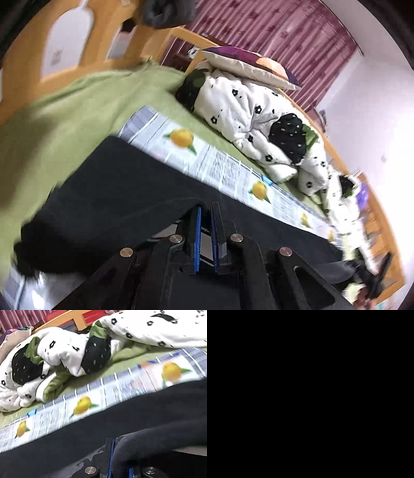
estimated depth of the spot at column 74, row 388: 456 millimetres
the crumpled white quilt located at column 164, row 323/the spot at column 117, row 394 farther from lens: The crumpled white quilt located at column 164, row 323
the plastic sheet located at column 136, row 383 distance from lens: 351 millimetres
